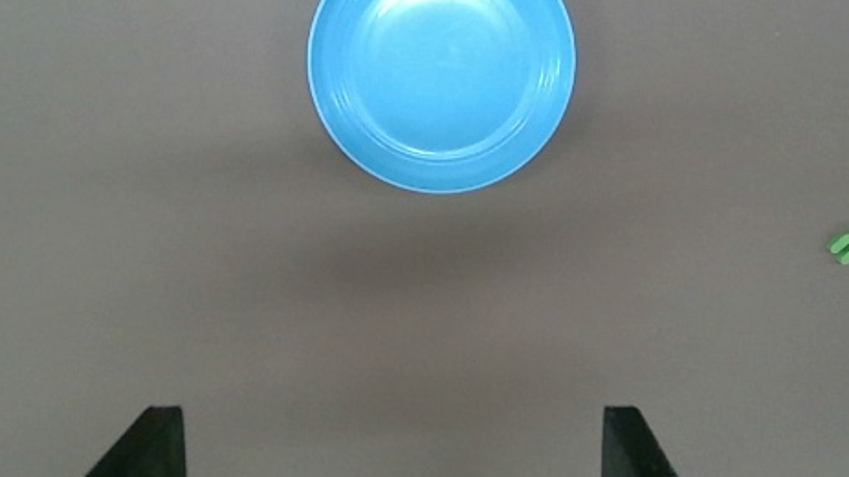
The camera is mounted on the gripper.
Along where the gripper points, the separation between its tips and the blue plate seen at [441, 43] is 38.6 centimetres.
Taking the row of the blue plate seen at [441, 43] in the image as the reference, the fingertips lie below it.
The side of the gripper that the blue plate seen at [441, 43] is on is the right.
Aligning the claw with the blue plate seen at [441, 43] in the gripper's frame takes 1.0 centimetres to the right and 11.2 centimetres up.
